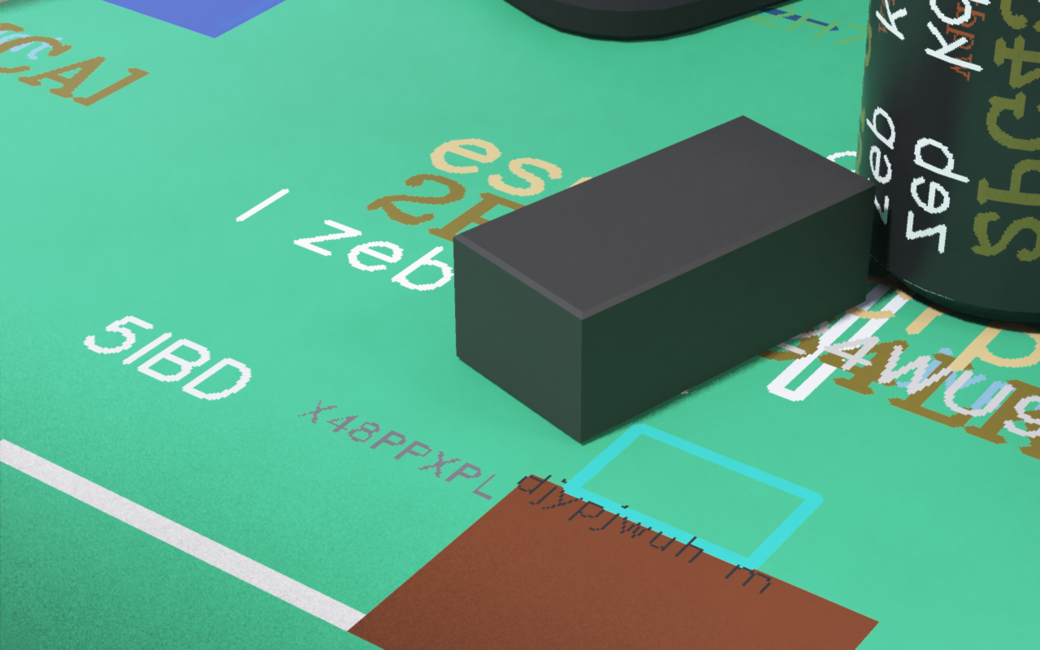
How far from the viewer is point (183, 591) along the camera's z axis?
0.338m

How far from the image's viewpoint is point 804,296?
15.35 inches

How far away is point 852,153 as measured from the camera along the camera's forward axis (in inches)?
17.72

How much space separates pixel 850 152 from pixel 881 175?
56 millimetres

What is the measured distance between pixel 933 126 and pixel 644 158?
5.1 centimetres

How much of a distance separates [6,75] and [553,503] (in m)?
0.190

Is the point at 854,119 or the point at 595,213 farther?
the point at 854,119

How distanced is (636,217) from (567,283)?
0.079 feet

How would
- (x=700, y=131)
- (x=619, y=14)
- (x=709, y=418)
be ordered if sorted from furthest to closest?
(x=619, y=14)
(x=700, y=131)
(x=709, y=418)

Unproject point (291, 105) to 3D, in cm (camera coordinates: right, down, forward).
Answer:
(-4.8, -4.6, 46.9)

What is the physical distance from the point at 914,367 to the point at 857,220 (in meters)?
0.027

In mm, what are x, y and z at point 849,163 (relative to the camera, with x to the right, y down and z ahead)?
(66, -32, 446)

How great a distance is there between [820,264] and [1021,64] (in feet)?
0.163

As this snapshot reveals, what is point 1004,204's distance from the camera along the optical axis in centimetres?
37.9

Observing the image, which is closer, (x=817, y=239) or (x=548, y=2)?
(x=817, y=239)

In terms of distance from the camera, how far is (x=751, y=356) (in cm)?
38.7

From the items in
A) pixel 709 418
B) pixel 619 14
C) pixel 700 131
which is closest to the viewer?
pixel 709 418

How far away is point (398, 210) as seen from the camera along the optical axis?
432 mm

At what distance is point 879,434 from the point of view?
1.214 ft

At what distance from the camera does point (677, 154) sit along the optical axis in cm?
39.7

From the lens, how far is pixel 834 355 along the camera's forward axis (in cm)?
38.9

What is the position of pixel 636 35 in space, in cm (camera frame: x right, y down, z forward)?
(2.6, -6.3, 49.1)

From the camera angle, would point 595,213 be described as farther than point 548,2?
No
